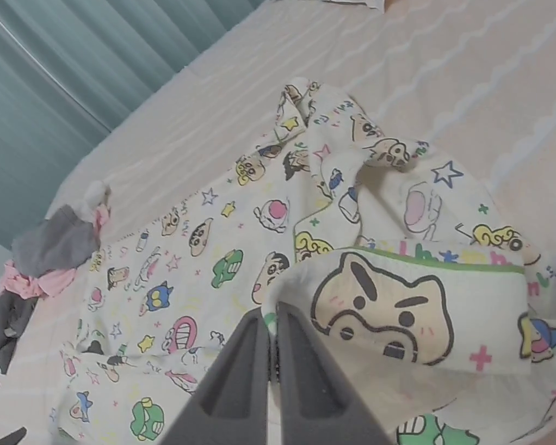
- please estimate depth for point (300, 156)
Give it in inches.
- 12.6 inches
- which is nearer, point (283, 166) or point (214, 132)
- Point (283, 166)
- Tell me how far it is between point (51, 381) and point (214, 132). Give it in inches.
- 21.6 inches
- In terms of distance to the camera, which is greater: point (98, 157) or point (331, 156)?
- Point (98, 157)
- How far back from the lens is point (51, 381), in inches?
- 15.0 inches
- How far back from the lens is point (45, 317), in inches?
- 21.1 inches
